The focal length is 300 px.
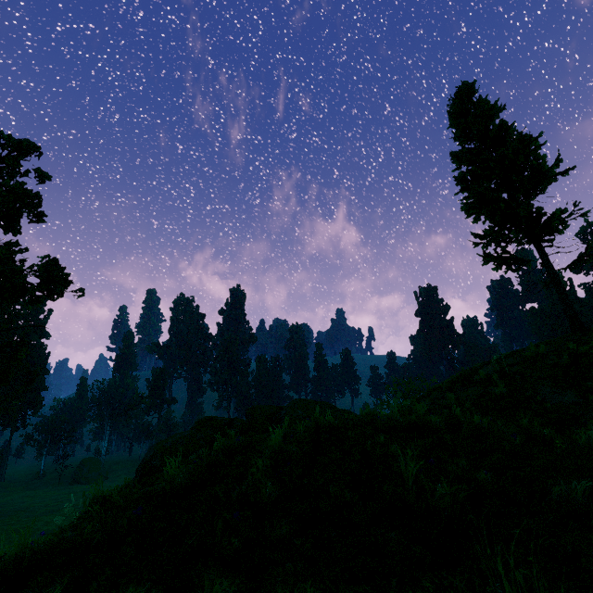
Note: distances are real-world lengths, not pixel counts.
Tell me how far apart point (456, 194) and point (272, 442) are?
1851 cm

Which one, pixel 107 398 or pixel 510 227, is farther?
pixel 107 398

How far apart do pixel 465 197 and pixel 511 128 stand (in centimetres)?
385

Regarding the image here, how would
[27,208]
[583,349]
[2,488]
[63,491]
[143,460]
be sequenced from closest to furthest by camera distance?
[143,460]
[583,349]
[27,208]
[63,491]
[2,488]

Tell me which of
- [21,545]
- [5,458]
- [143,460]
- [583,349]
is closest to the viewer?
[21,545]

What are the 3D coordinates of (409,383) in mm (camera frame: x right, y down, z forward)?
(18415, 14171, 48500)

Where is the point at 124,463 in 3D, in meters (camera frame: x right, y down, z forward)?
(-43.91, 42.73, 75.75)

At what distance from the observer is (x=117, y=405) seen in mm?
78062

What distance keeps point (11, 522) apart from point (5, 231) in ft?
144

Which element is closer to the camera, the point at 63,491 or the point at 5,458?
the point at 63,491

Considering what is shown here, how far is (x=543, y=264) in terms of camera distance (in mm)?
14422

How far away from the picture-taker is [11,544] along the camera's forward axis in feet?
110

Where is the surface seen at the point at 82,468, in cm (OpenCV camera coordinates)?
(-4892, 3920, 6762)

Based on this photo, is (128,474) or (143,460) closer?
(143,460)

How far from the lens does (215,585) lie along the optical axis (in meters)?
2.04

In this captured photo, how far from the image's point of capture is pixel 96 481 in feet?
216

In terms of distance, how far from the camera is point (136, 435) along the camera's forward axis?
78.3 m

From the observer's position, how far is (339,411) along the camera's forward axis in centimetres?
1210

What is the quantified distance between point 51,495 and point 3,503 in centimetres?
657

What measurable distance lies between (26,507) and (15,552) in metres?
66.9

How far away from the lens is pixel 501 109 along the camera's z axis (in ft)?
57.0

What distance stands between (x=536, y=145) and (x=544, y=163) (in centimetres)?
178

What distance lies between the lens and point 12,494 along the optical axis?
59.4 meters
